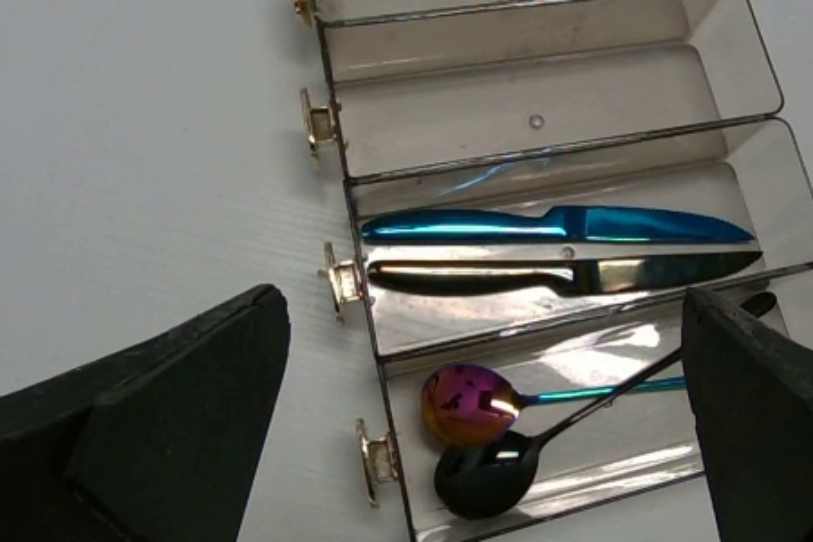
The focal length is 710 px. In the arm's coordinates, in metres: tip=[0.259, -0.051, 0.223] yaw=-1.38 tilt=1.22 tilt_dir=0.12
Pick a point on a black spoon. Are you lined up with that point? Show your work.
Black spoon: at (481, 479)
Where the gripper would land, going straight down: (411, 395)
Error right in the image: about 0.031 m
Error up in the image: about -0.039 m
Image right, in the arm's axes = (cos(yaw), sin(yaw)) = (cos(-1.38), sin(-1.38)) = (0.190, -0.982)
Image up, in the arm's axes = (-sin(yaw), cos(yaw)) = (0.982, 0.190)
Move = error right * image right + error up * image up = 0.031 * (0.190, -0.982) + (-0.039) * (0.982, 0.190) = (-0.032, -0.038) m
Goal = tip + move = (0.259, -0.051) + (-0.032, -0.038) = (0.227, -0.089) m
Length of the move = sqrt((-0.032)^2 + (-0.038)^2) = 0.050 m
Lined up (within 0.02 m)? 0.050 >= 0.02, so no
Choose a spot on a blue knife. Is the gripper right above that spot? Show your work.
Blue knife: at (602, 224)
Where the gripper would land, going straight down: (411, 395)
Error right in the image: about 0.099 m
Error up in the image: about 0.093 m
Image right, in the arm's axes = (cos(yaw), sin(yaw)) = (cos(-1.38), sin(-1.38)) = (0.190, -0.982)
Image up, in the arm's axes = (-sin(yaw), cos(yaw)) = (0.982, 0.190)
Move = error right * image right + error up * image up = 0.099 * (0.190, -0.982) + 0.093 * (0.982, 0.190) = (0.110, -0.080) m
Goal = tip + move = (0.259, -0.051) + (0.110, -0.080) = (0.369, -0.131) m
Length of the move = sqrt(0.110^2 + (-0.080)^2) = 0.136 m
Lined up (within 0.02 m)? 0.136 >= 0.02, so no
